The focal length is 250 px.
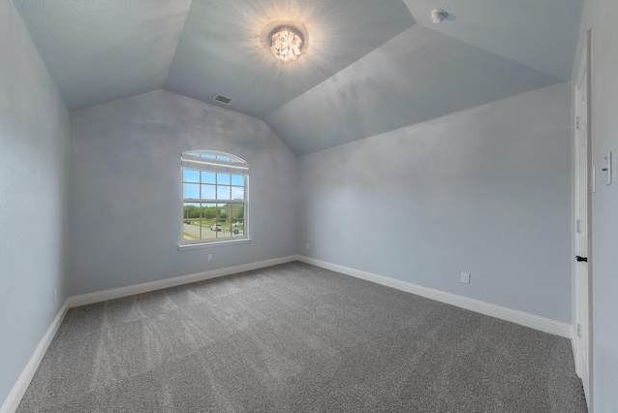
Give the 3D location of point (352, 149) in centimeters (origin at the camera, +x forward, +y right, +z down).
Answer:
(423, 73, -97)

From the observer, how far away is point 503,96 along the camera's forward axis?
2.60 metres

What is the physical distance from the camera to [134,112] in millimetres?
3387

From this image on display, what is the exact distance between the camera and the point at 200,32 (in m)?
2.34

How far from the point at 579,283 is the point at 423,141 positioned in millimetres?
2080

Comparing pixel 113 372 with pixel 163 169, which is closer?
pixel 113 372

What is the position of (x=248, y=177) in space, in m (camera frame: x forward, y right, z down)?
(4.55, -1.12, -0.52)

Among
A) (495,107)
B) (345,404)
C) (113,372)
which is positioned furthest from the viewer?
(495,107)

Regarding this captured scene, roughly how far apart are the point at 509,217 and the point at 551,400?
1.64m

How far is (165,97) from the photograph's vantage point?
3.63m

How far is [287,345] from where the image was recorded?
216cm

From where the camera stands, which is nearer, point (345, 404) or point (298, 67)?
point (345, 404)

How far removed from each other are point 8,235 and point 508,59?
391cm

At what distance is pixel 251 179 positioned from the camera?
4573 millimetres

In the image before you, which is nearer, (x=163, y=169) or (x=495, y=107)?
(x=495, y=107)

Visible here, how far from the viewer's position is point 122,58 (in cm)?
231

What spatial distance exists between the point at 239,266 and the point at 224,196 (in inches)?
49.7

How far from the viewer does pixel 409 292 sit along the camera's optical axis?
11.2 ft

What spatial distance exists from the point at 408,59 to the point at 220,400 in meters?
3.28

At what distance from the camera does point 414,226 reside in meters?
3.41

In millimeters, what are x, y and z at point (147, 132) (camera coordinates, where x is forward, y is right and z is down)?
(3483, -2275, -1043)

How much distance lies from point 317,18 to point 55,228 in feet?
10.5

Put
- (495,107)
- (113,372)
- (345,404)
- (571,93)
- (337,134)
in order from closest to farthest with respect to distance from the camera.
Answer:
(345,404), (113,372), (571,93), (495,107), (337,134)
